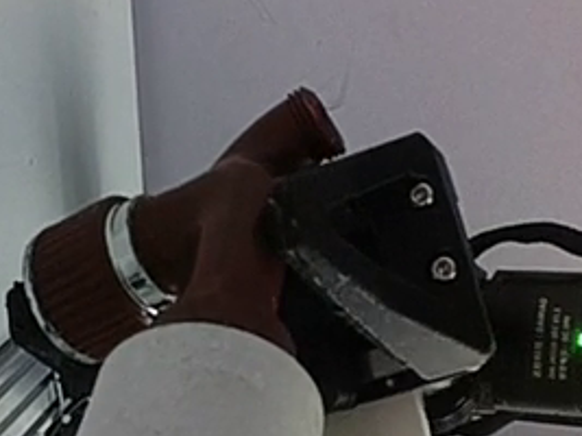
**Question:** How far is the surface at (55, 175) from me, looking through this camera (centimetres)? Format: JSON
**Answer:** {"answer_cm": 62.5}

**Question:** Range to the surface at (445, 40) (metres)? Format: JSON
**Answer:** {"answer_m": 0.732}

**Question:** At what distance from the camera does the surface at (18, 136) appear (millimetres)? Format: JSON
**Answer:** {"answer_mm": 561}

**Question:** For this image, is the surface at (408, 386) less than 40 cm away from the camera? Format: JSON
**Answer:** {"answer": true}

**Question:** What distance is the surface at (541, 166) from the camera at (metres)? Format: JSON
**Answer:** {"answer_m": 0.755}

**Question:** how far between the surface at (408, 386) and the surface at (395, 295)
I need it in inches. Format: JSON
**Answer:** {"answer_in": 2.6}

